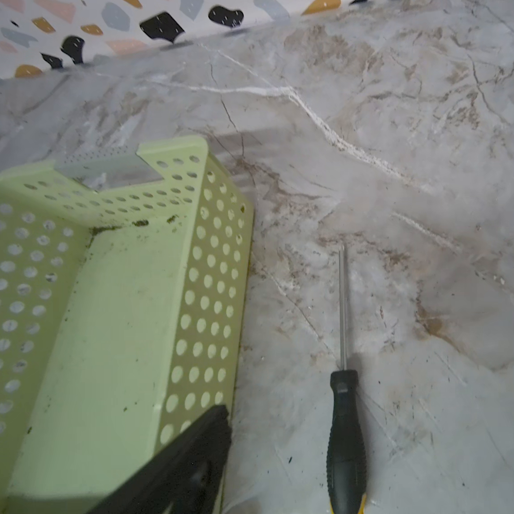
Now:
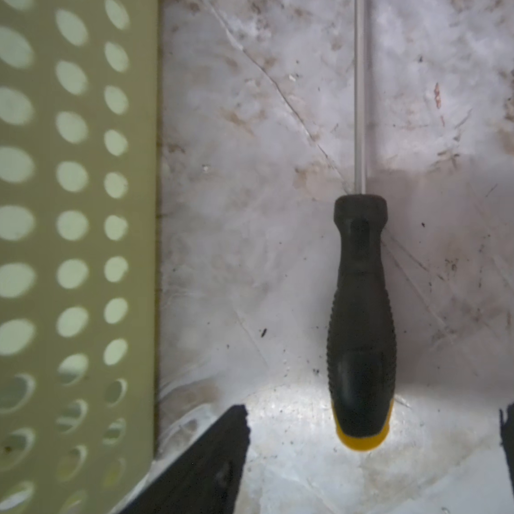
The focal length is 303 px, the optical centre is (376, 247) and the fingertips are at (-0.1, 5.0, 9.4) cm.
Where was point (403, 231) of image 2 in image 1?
[369, 387]
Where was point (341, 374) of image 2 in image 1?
[336, 478]
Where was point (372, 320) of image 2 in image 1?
[353, 442]
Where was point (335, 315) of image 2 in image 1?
[331, 441]
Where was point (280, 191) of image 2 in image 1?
[302, 368]
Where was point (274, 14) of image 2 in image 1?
[302, 277]
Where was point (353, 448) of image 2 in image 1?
out of view
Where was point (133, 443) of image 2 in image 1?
out of view
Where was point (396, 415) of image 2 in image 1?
[370, 512]
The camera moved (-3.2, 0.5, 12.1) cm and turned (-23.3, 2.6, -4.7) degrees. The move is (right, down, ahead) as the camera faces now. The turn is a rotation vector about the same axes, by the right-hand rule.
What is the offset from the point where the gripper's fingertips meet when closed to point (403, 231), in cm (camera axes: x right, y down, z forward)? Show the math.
Same point in image 1: (369, 387)
Lens distortion: small
Without the rotation = (369, 387) rotated by (23.3, -2.6, 4.7) degrees = (351, 254)
Parallax in x = 351 - 403 = -52 px
Pixels from centre = 351 - 376 = -25 px
Depth = (focal length * move right - pixels from centre * move ahead) / parallax = (303 * (-3.2) - (-25) * 12.1) / (-52) = (-969.6 - (-302.5)) / (-52) = -667.1 / (-52) = 12.8 cm
Right of the camera = (x - centre x) * depth / focal length = (403 - 376) * 12.8 / 303 = 1.1 cm
Down from the camera = (y - centre y) * depth / focal length = (231 - 247) * 12.8 / 303 = -0.7 cm
From the fingertips = (right, down, depth) - fingertips = (1.1, -0.7, 12.8) - (-0.1, 5.0, 9.4) = (1.2, -5.7, 3.4) cm
Would the fingertips close on that exact spot? no
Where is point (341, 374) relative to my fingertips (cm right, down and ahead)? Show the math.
Same point in image 1: (336, 478)
Lens distortion: small, but non-square pixels can throw off triangulation
Depth by eye: about 10.2 cm
Right of the camera: about -1.2 cm
Down from the camera: about 4.0 cm
From the fingertips = (right, down, depth) - fingertips = (-1.2, 4.0, 10.2) - (-0.1, 5.0, 9.4) = (-1.1, -1.0, 0.8) cm
Would the fingertips close on that exact spot? maybe
